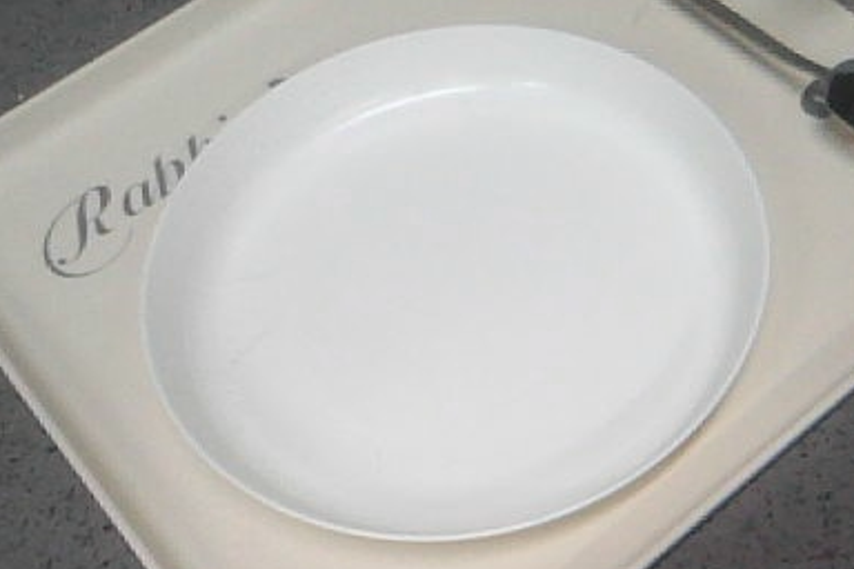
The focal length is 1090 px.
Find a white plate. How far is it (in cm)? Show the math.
Position in the image: (459, 274)
Endpoints: (147, 283), (766, 283)
Apparent span = 766 - 147 = 619 px
Real span ~ 18.4 cm
Distance from the camera = focal length * real span / apparent span = 1090 * 18.4 / 619 = 32.4 cm
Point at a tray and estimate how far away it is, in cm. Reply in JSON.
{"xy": [34, 214], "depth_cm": 36.9}
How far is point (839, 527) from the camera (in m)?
0.293
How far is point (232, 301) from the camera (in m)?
0.340
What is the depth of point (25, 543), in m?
0.312
